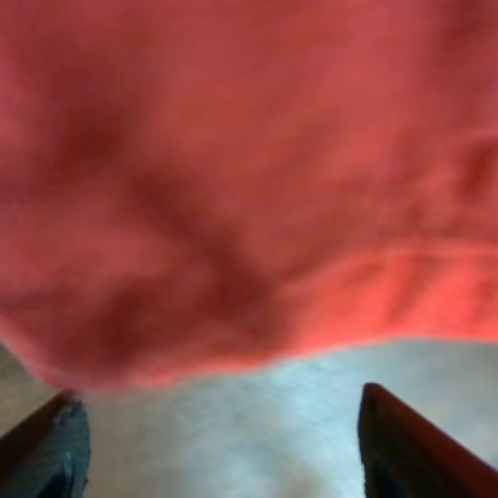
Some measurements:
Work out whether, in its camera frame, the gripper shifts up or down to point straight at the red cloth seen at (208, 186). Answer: up
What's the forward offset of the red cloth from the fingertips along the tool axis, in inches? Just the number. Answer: 1.2
